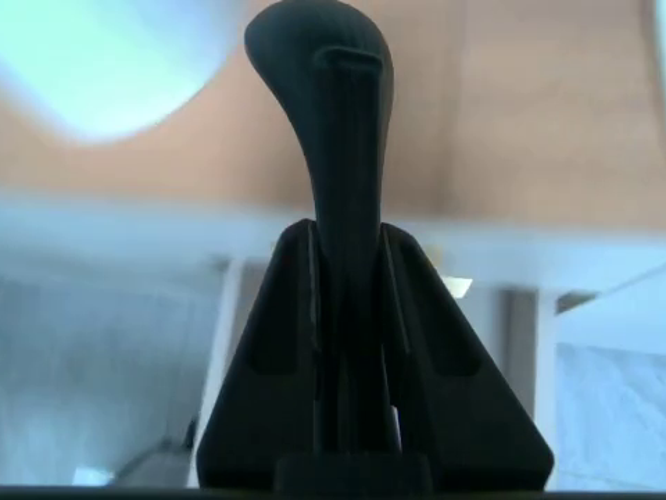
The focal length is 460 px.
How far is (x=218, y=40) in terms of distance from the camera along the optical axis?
0.253 meters

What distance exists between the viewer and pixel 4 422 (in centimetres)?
104.2

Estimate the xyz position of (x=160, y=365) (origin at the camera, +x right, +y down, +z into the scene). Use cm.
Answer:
(-38.6, 25.9, 99.1)

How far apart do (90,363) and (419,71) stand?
3.474 ft

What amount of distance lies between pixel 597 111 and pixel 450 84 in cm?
6.8

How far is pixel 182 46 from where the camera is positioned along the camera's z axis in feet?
0.782

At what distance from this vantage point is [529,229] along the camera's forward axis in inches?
8.11

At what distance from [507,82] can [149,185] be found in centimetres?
19.1

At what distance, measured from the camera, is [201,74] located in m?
0.252

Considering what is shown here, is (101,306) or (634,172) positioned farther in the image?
(101,306)

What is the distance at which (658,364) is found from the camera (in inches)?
32.22

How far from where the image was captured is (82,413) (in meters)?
1.008

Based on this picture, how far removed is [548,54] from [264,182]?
0.154 meters

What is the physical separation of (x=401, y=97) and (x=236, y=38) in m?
0.107

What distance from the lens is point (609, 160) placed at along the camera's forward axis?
20.7 centimetres

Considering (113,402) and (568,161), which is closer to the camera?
(568,161)

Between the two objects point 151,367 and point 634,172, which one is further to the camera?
point 151,367

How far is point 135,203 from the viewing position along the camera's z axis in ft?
0.793

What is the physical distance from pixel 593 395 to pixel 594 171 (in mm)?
766

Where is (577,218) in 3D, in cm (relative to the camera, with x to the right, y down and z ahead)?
(10.7, -1.4, 20.3)

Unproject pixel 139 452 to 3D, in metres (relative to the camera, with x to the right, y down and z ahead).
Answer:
(-0.424, 0.442, 0.965)
